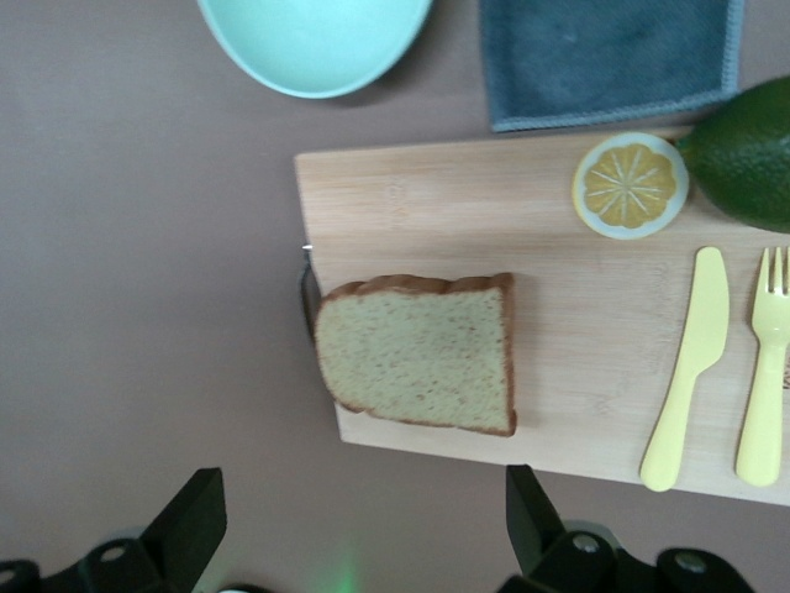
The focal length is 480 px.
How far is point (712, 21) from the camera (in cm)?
23.3
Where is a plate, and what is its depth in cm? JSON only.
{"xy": [309, 48], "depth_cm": 27.7}
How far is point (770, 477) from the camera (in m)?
0.30
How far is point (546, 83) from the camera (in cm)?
26.3
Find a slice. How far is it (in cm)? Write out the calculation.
Location: (415, 351)
Opposite edges: (319, 357), (511, 354)
Size in the image = sqrt((511 - 319)^2 + (357 - 354)^2) = 192 px
True size: about 14.0 cm
Depth = focal length * true size / size in the image = 480 * 14.0 / 192 = 35.0 cm
